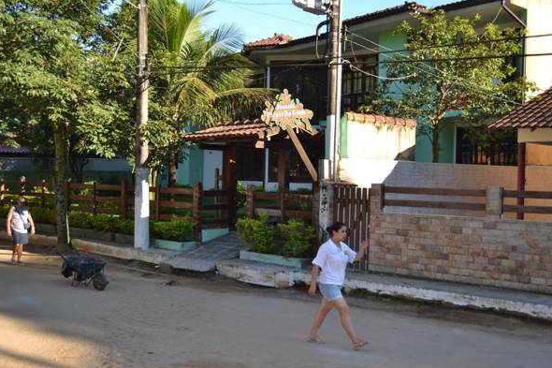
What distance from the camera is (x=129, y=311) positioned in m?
8.83

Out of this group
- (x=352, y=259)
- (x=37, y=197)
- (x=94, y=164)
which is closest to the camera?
(x=352, y=259)

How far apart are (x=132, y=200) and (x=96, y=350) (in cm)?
983

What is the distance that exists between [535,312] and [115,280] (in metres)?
7.86

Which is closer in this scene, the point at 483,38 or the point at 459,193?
the point at 459,193

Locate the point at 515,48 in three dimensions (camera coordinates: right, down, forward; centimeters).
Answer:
(624, -354, 1508)

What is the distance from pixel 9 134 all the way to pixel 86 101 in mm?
14330

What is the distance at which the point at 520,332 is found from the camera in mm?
8136

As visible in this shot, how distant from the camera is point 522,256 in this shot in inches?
369

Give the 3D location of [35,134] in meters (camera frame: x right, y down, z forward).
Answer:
(-8.30, -1.71, 19.95)

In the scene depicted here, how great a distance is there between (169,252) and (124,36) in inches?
236

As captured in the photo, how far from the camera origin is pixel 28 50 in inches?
521

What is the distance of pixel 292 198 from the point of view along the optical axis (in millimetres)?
12936

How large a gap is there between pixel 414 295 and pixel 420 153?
30.7 ft

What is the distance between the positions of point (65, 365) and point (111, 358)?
1.68ft

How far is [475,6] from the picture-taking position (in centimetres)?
1608

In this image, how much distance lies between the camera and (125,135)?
14.5 meters

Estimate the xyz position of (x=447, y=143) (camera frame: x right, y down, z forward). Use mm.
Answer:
(5544, -1299, 18655)

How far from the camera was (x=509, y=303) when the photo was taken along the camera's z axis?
8721 mm

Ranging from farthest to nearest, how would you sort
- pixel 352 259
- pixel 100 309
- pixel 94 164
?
pixel 94 164
pixel 100 309
pixel 352 259

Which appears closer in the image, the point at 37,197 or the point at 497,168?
the point at 497,168

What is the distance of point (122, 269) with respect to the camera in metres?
13.5

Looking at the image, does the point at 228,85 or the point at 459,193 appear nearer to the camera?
the point at 459,193
